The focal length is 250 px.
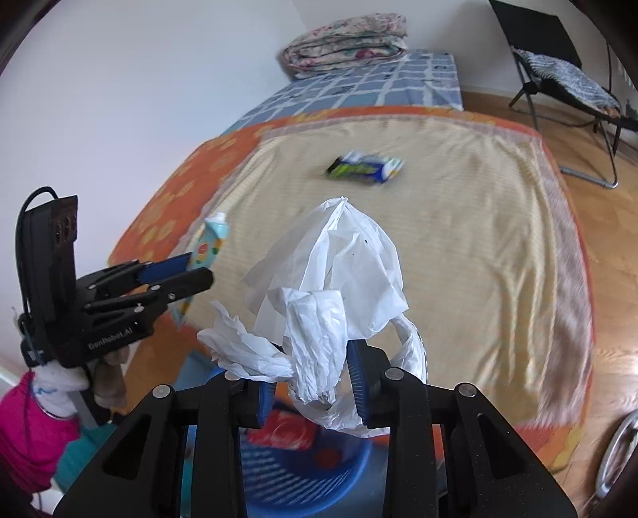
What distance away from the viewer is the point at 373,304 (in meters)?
0.109

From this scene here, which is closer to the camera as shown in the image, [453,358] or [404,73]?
[453,358]

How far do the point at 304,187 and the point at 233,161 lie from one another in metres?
0.330

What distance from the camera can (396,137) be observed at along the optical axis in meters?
0.383

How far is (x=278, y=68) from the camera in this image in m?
1.130

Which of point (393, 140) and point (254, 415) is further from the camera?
point (393, 140)

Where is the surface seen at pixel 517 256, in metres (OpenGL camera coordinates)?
(0.223, 0.009, -0.200)

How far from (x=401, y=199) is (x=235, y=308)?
253 millimetres

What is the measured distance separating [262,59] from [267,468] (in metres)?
1.699

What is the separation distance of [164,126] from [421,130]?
932 millimetres

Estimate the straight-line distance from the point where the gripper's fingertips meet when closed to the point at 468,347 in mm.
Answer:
152

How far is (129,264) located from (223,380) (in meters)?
0.184

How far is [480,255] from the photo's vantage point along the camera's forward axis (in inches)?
8.70

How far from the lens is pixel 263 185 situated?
0.425 m

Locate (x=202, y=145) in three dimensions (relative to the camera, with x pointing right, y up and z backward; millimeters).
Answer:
(-477, 512, -884)

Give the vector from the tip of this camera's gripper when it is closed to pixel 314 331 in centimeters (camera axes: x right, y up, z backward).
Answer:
(-0.1, 1.1, 3.9)

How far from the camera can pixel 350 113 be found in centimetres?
53.3

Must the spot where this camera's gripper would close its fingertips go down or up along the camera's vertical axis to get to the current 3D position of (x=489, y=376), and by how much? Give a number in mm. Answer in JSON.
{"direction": "down", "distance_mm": 62}

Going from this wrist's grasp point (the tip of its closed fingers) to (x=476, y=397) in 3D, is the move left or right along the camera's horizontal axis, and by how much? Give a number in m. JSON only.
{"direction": "right", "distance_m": 0.051}

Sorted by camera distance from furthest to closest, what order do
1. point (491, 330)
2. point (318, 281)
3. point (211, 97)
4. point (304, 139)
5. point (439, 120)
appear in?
point (211, 97)
point (304, 139)
point (439, 120)
point (491, 330)
point (318, 281)

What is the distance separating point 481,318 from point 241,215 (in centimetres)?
37.1

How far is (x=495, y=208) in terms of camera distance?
0.791ft

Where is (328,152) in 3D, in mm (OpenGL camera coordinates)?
(26, 207, -417)

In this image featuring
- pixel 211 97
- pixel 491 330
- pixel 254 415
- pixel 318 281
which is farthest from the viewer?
pixel 211 97

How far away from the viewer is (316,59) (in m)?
1.048

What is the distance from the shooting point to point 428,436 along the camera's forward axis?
4.7 cm

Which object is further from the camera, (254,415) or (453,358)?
(453,358)
